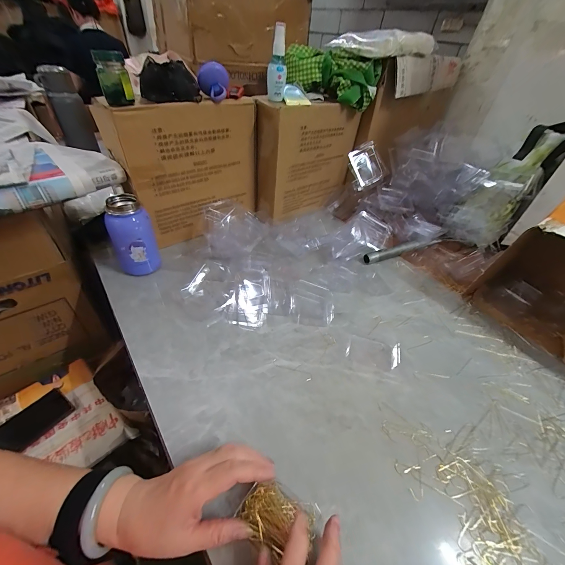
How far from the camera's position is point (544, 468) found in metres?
0.337

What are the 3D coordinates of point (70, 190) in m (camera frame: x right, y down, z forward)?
(-0.354, -0.153, 0.441)

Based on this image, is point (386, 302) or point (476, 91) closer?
point (386, 302)

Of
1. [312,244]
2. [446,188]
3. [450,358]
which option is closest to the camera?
[450,358]

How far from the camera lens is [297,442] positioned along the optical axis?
0.331 m

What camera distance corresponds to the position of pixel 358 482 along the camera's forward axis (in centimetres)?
30.6

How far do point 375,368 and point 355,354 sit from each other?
36mm

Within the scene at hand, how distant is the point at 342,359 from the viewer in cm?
42.7

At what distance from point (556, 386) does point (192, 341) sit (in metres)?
0.594

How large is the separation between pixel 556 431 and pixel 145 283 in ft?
2.318

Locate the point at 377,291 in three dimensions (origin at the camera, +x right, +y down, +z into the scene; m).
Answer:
(0.200, 0.020, 0.557)

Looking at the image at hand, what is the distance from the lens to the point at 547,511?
11.95 inches

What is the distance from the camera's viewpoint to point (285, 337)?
45.1 centimetres

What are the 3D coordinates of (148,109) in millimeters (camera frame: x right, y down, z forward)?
(-228, -293, 448)

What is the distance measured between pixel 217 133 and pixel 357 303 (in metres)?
0.448

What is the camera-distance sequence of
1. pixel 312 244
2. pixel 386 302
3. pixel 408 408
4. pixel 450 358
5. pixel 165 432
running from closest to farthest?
1. pixel 165 432
2. pixel 408 408
3. pixel 450 358
4. pixel 386 302
5. pixel 312 244

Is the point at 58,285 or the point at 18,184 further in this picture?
the point at 58,285

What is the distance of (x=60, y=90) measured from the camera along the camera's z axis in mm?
702

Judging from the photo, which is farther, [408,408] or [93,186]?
[93,186]

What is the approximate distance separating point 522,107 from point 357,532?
100.5 cm

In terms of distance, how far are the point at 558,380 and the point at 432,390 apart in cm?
23.3

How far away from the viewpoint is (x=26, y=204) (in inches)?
16.11

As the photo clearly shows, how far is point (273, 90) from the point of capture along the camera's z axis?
554 millimetres
